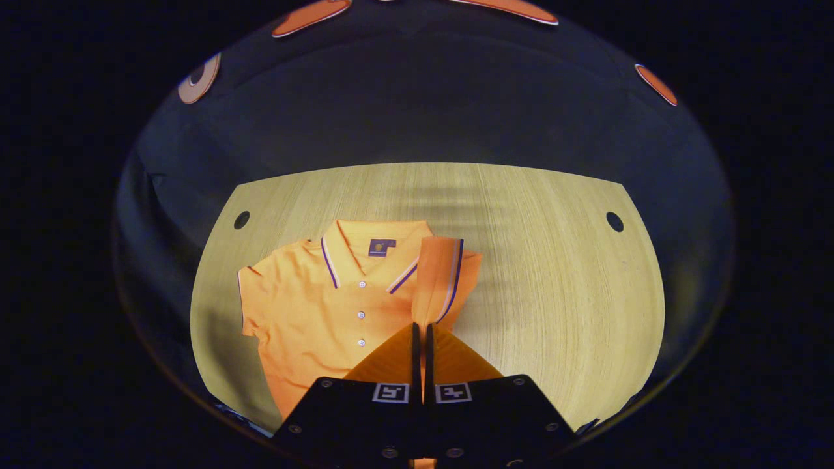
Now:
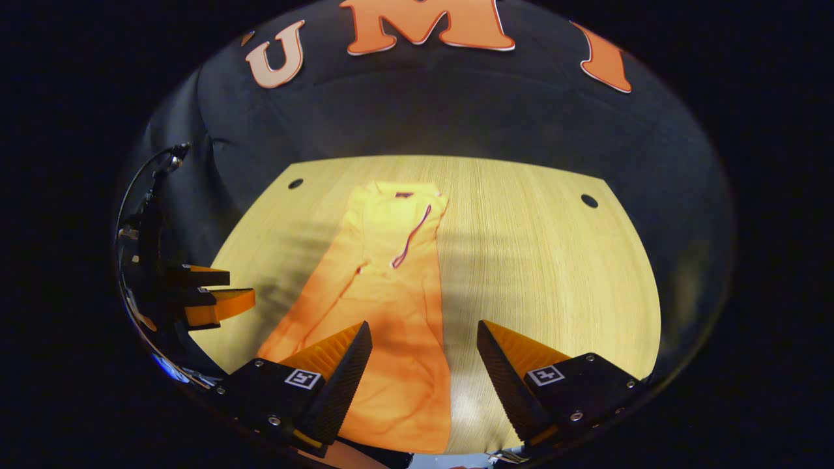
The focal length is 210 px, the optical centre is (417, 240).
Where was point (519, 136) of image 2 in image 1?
[543, 136]
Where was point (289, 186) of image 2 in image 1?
[238, 222]
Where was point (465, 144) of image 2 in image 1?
[464, 144]
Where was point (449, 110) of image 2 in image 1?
[442, 96]
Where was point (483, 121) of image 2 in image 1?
[495, 114]
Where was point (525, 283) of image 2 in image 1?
[548, 365]
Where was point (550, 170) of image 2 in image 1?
[570, 175]
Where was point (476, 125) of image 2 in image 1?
[483, 119]
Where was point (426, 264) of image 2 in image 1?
hidden
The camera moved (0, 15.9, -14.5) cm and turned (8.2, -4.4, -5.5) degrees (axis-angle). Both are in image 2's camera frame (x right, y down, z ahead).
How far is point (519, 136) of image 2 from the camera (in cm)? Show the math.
Match in image 1: (543, 136)
Lens distortion: too large to triangulate
Depth ≈ 43.3 cm
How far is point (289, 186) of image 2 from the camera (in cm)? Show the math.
Match in image 1: (238, 222)
Lens distortion: too large to triangulate
Depth ≈ 55.9 cm
